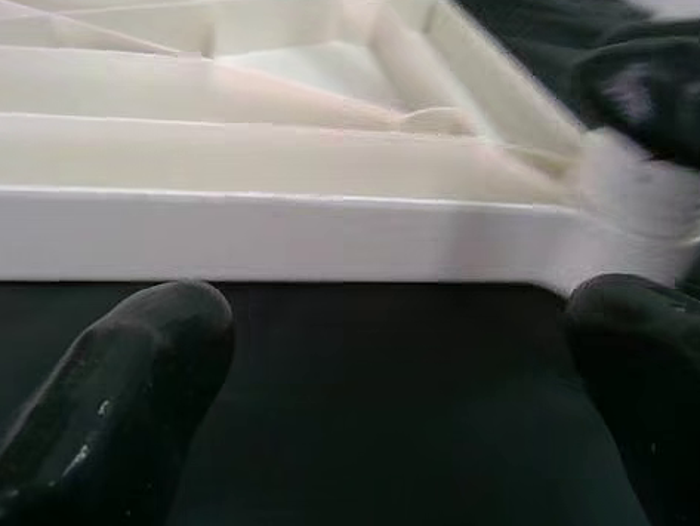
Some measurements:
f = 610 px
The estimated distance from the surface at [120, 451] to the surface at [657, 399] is 64 millimetres.
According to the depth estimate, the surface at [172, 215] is 160 millimetres from the camera.
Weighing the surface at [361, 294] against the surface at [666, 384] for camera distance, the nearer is the surface at [666, 384].
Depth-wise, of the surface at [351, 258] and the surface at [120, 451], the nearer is the surface at [120, 451].
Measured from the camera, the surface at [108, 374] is 66 millimetres away.
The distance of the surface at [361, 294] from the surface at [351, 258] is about 14 millimetres.
